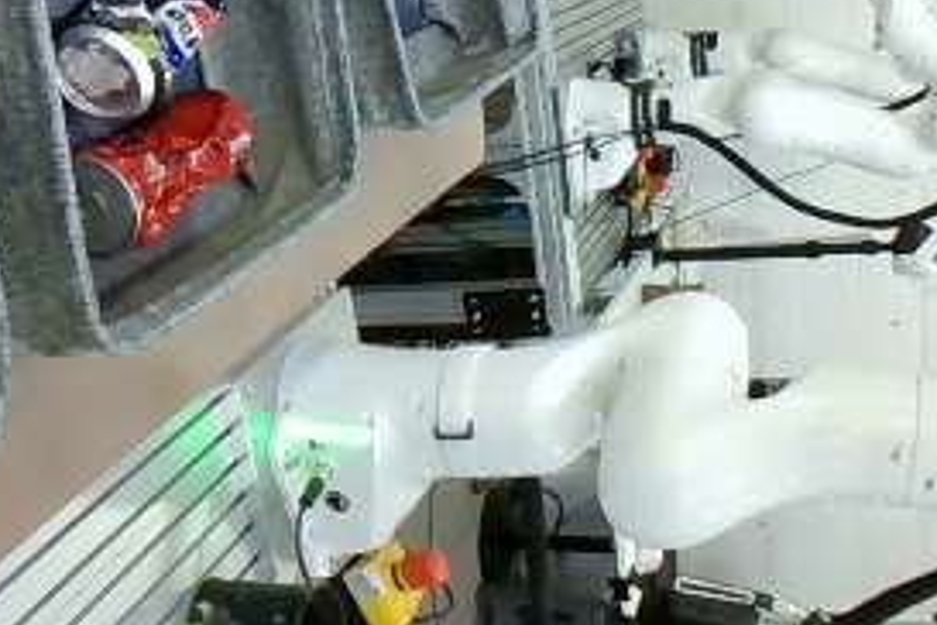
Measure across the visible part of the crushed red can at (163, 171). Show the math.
Physical span ≈ 4.3 cm
Opposite edges: (142, 131), (184, 210)
Apparent span = √((184 - 142)² + (210 - 131)²) = 89 px
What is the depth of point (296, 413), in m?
1.039
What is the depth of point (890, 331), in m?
3.977
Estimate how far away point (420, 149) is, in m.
1.020
